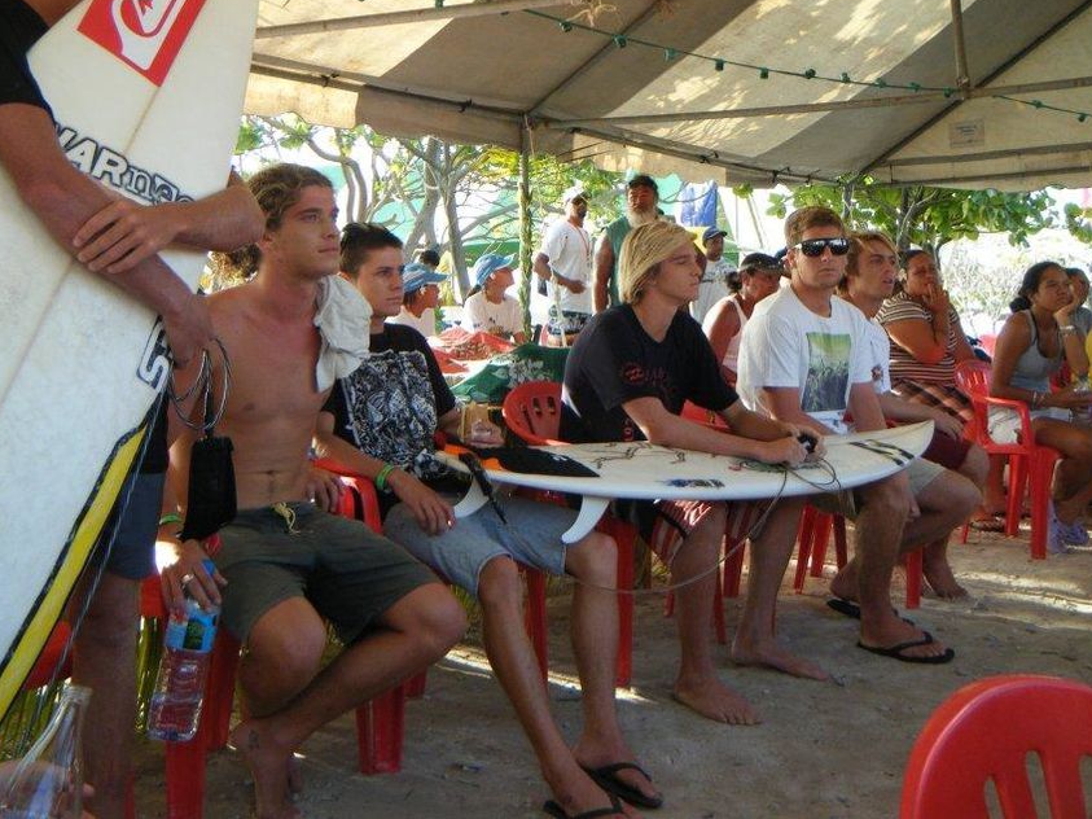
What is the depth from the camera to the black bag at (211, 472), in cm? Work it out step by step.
Opposite edges: (208, 384), (189, 541)
Actual span across the line of sight ≈ 33.1 cm
Apparent span = √((208 - 189)² + (541 - 384)²) = 158 px
Focal length ≈ 1170 px
Distance = focal length × actual span / apparent span = 1170 × 33.1 / 158 = 245.1 cm
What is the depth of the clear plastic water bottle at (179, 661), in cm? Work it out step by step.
Opposite edges: (195, 601), (169, 743)
Actual span across the line of sight ≈ 29.3 cm
Apparent span = √((195 - 169)² + (743 - 601)²) = 144 px
Distance = focal length × actual span / apparent span = 1170 × 29.3 / 144 = 238.1 cm
